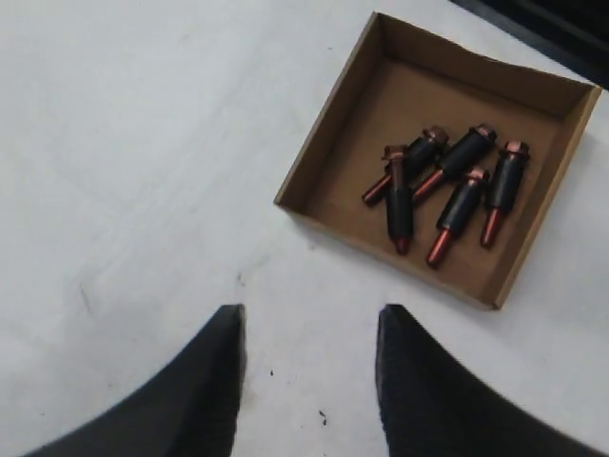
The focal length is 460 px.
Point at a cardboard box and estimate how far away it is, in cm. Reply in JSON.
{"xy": [406, 80], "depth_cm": 34.3}
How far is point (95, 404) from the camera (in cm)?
34.7
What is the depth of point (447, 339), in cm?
30.6
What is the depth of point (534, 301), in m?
0.300
